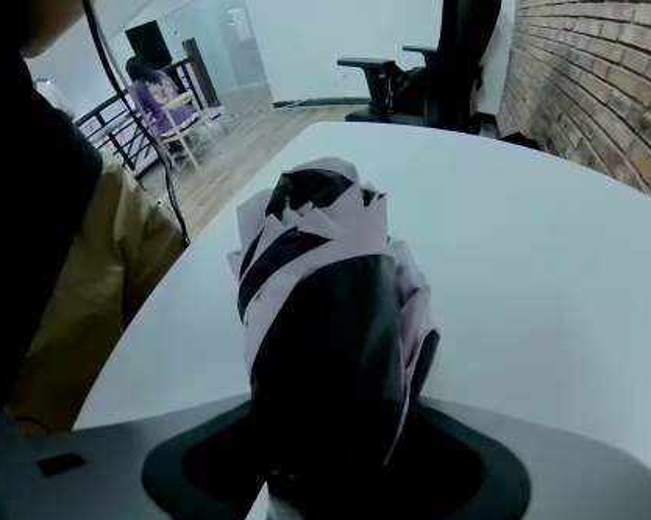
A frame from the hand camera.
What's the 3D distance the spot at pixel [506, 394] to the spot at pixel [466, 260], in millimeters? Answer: around 88 millimeters
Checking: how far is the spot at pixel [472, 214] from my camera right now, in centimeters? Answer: around 17.0 centimeters
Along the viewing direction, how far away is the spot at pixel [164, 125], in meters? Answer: around 1.574 meters
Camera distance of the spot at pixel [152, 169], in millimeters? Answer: around 2277 millimeters
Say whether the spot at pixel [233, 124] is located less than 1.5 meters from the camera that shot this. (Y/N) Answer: N
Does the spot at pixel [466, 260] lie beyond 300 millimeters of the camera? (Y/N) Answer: N
